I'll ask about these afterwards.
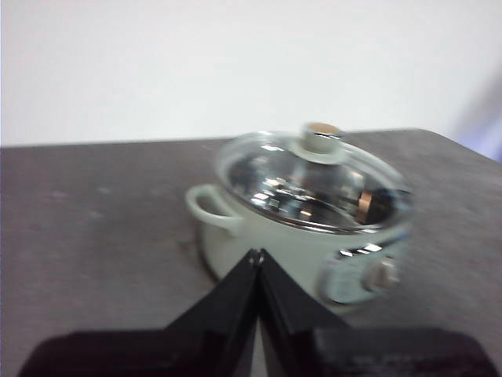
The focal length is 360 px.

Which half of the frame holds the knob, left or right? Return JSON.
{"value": "right"}
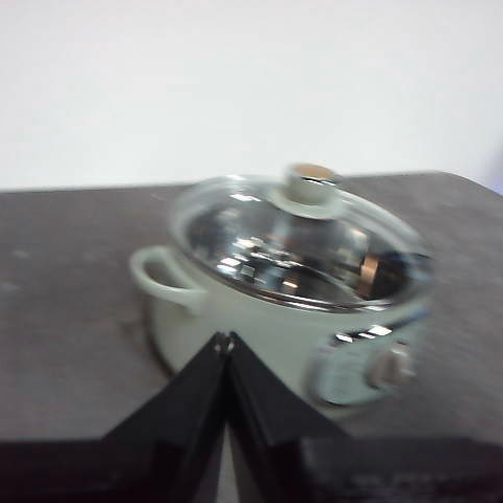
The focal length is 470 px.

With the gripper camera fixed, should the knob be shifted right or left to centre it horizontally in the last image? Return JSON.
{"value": "left"}
